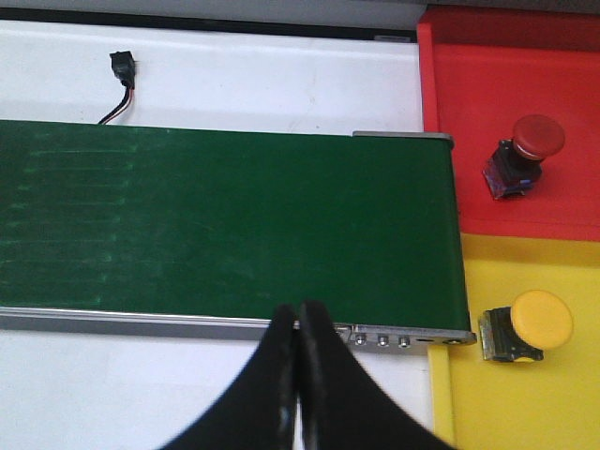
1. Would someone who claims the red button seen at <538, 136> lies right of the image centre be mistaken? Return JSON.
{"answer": "no"}
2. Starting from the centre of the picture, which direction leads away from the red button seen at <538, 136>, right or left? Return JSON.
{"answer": "left"}
